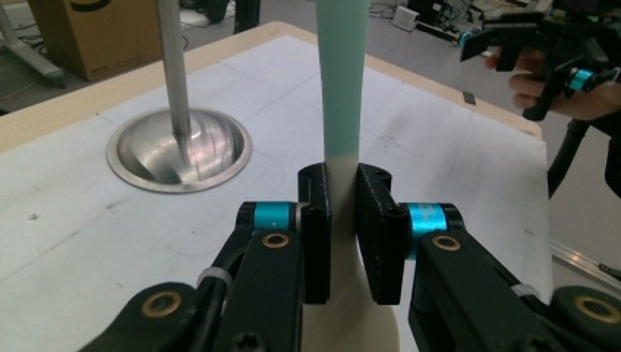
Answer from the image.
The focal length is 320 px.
| the teal handle camera distance | 8.5cm. |
| closest between the spot at x=601, y=59 and the spot at x=78, y=144 | The spot at x=601, y=59. |
